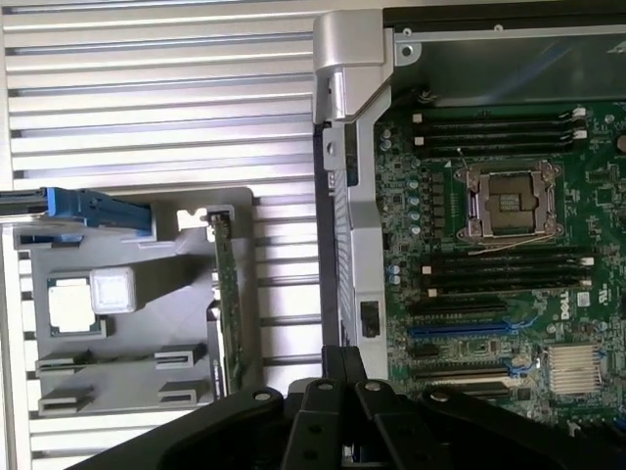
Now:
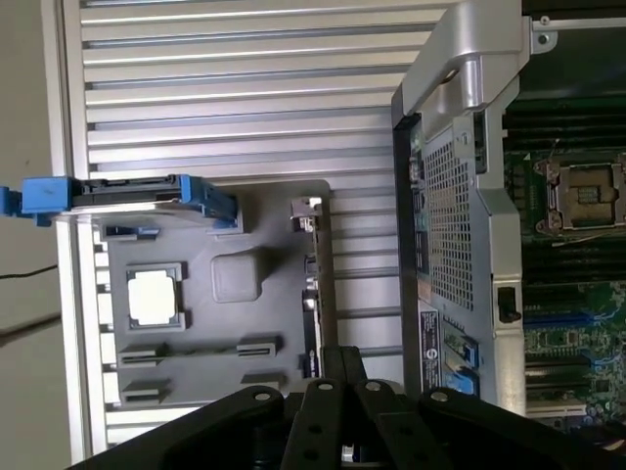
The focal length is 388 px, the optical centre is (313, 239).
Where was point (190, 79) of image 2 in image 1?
[113, 87]
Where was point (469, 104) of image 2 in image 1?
[338, 115]
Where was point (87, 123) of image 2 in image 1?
[10, 131]
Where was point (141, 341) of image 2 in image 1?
[63, 348]
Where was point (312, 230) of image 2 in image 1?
[214, 240]
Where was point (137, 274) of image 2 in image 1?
[58, 282]
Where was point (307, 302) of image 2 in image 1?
[212, 311]
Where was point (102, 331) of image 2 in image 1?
[26, 338]
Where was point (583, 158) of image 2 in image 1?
[504, 165]
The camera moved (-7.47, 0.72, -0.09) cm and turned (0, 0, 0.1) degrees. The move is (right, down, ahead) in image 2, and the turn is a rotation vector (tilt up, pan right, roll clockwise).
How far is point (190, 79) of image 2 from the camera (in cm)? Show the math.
Match in image 1: (113, 87)
Lens distortion: small
With the camera's turn undone = (113, 87) rotated by (0, 0, -0.1) degrees = (113, 87)
Parallax in x = 113 - 190 = -77 px
Pixels from centre = 113 - 313 = -200 px
Depth = (focal length * move right - pixels from centre * move ahead) / parallax = (388 * (-7.47) - (-200) * (-0.09)) / (-77) = (-2898.36 - 18) / (-77) = -2916.36 / (-77) = 37.9 cm
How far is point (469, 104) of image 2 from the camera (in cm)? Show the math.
Match in image 1: (338, 115)
Lens distortion: small
With the camera's turn undone = (338, 115) rotated by (0, 0, -0.1) degrees = (338, 115)
Parallax in x = 338 - 469 = -131 px
Pixels from centre = 338 - 313 = 25 px
Depth = (focal length * move right - pixels from centre * move ahead) / parallax = (388 * (-7.47) - 25 * (-0.09)) / (-131) = (-2898.36 - (-2.25)) / (-131) = -2896.11 / (-131) = 22.1 cm
